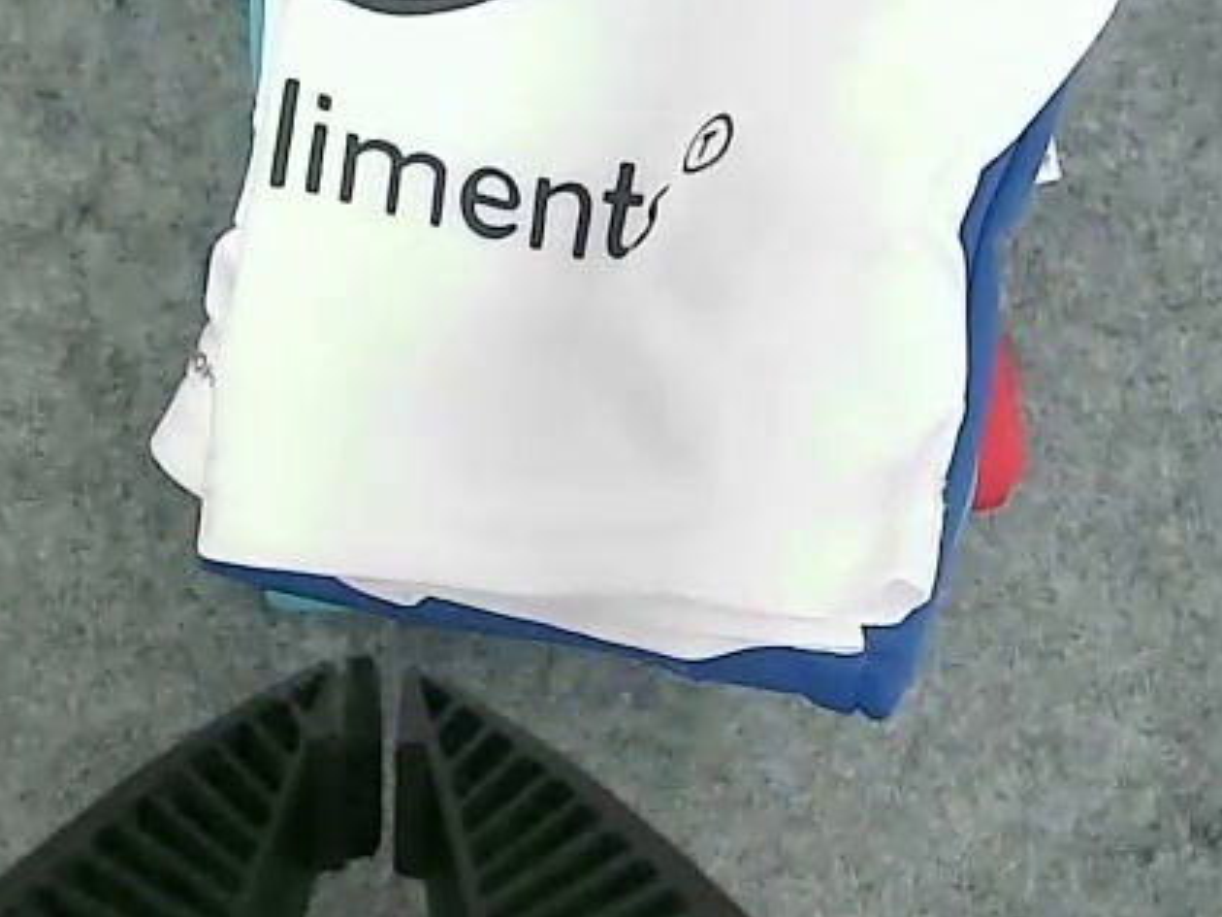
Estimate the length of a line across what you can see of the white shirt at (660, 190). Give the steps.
Actual size ≈ 13.4 cm
Opposite edges: (254, 111), (1002, 258)
Size in the image = √((1002 - 254)² + (258 - 111)²) = 762 px
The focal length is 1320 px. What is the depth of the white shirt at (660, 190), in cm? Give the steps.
Depth = focal length · actual size / size in the image = 1320 · 13.4 / 762 = 23.2 cm
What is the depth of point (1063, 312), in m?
0.318
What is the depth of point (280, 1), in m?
0.224
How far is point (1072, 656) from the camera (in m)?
0.311
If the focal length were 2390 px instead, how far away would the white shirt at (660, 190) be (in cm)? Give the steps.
Depth = focal length · actual size / size in the image = 2390 · 13.4 / 762 = 42.0 cm
